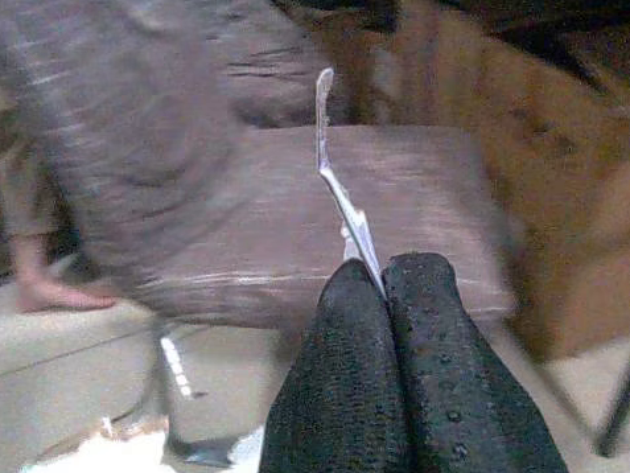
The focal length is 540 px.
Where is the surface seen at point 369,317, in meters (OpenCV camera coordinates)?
(0.007, 0.011, 0.072)

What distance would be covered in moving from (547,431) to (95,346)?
111.7cm

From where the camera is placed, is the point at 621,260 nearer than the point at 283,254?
No

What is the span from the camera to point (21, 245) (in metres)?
1.09

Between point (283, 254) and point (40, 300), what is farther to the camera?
point (40, 300)

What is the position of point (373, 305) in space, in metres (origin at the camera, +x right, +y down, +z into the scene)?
(0.008, 0.010, 0.076)

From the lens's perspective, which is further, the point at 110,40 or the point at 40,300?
the point at 40,300

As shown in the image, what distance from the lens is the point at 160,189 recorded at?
0.66m

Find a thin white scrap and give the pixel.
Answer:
(344, 196)

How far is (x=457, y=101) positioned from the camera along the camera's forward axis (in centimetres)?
100.6

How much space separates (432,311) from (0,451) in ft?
3.47

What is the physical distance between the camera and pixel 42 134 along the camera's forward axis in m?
0.52

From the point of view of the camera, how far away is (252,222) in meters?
0.69

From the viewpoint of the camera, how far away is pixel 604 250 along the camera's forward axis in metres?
0.80

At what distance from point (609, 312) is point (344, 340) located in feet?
3.25

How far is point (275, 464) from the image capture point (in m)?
0.06

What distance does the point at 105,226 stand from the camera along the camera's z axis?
0.58m

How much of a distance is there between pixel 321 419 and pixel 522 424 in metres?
0.02
